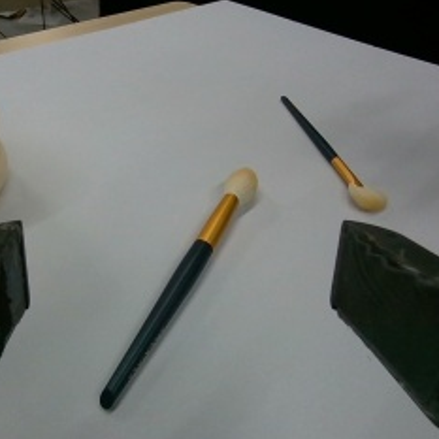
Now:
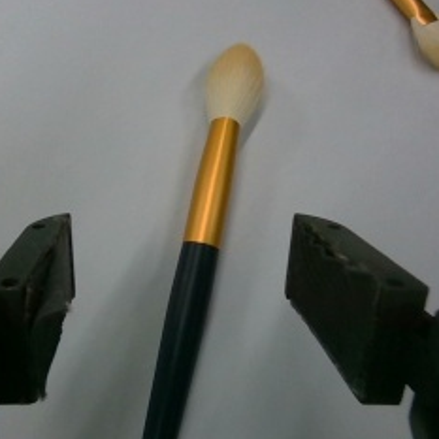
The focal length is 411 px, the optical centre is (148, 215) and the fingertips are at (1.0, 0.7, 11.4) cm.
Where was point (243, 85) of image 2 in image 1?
[245, 182]
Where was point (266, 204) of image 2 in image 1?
[246, 249]
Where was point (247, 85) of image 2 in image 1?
[247, 183]
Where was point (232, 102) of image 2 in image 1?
[237, 188]
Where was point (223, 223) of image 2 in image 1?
[219, 239]
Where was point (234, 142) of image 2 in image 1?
[234, 207]
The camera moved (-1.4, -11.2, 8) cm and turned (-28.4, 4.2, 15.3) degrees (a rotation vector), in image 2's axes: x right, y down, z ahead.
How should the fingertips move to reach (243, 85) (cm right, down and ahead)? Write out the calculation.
Match in image 1: (245, 182)
Lens distortion: small
With the camera's turn undone = (245, 182) rotated by (28.4, -4.2, -15.3) degrees = (184, -74)
Shift in y = -74 - 85 = -159 px
Pixels from centre = -74 - 215 = -289 px
Depth = (focal length * move down - pixels from centre * move ahead) / shift = (411 * (-11.2) - (-289) * 8) / (-159) = (-4603.2 - (-2312)) / (-159) = -2291.2 / (-159) = 14.4 cm
Right of the camera = (x - centre x) * depth / focal length = (243 - 148) * 14.4 / 411 = 3.3 cm
Down from the camera = (y - centre y) * depth / focal length = (85 - 215) * 14.4 / 411 = -4.6 cm
Offset = (right, down, depth) - fingertips = (3.3, -4.6, 14.4) - (1.0, 0.7, 11.4) = (2.3, -5.3, 3.0) cm
If I closed now, would that point be between the fingertips? no
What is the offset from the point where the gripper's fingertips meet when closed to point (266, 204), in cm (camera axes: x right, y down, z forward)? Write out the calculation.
Match in image 1: (246, 249)
Lens distortion: small
With the camera's turn undone = (246, 249) rotated by (28.4, -4.2, -15.3) degrees = (200, 12)
Shift in y = 12 - 204 = -192 px
Pixels from centre = 12 - 215 = -203 px
Depth = (focal length * move down - pixels from centre * move ahead) / shift = (411 * (-11.2) - (-203) * 8) / (-192) = (-4603.2 - (-1624)) / (-192) = -2979.2 / (-192) = 15.5 cm
Right of the camera = (x - centre x) * depth / focal length = (266 - 148) * 15.5 / 411 = 4.5 cm
Down from the camera = (y - centre y) * depth / focal length = (204 - 215) * 15.5 / 411 = -0.4 cm
Offset = (right, down, depth) - fingertips = (4.5, -0.4, 15.5) - (1.0, 0.7, 11.4) = (3.5, -1.1, 4.1) cm
If I closed now, would that point be between the fingertips? no
